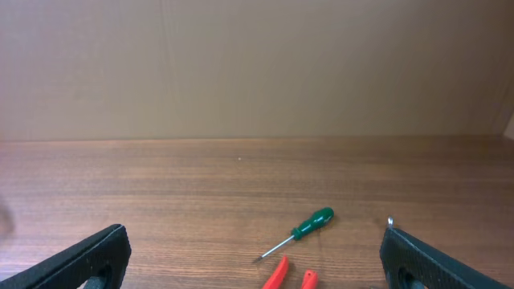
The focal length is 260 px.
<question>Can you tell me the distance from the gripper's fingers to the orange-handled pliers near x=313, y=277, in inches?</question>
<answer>approx. 8.5 in</answer>
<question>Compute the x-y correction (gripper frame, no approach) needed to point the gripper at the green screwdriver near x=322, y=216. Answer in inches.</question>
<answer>3.6 in right, then 6.6 in down</answer>
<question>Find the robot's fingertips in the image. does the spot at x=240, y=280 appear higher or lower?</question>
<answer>lower</answer>
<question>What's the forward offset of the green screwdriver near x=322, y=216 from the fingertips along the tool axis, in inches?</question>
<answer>approx. 8.3 in</answer>
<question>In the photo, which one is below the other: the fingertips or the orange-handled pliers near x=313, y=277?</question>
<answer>the orange-handled pliers near x=313, y=277</answer>
